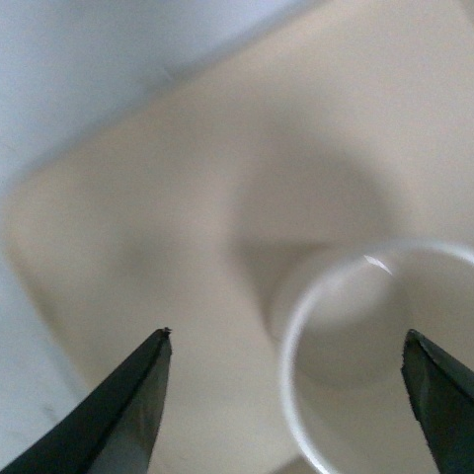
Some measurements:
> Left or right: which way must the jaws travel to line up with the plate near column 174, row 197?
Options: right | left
left
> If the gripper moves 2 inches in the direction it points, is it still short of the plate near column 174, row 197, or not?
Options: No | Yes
Yes
